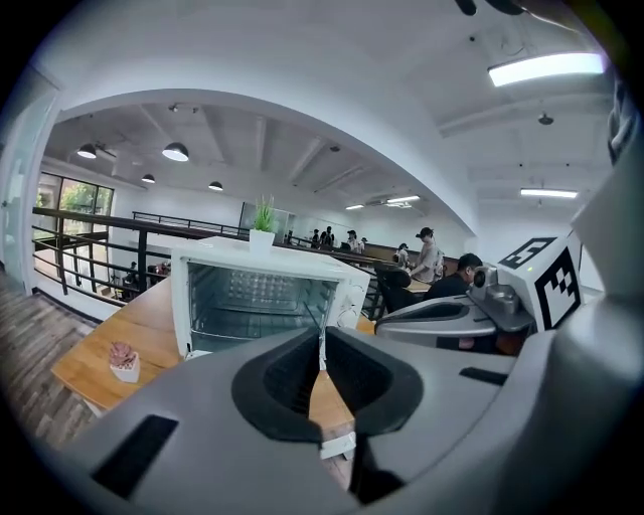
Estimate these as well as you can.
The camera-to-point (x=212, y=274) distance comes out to 0.38 metres.
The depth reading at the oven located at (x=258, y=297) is 0.52 metres.
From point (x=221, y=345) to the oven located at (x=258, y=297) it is 0.23 metres.
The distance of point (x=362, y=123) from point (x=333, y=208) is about 4.98 metres.
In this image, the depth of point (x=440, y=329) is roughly 0.09 metres.
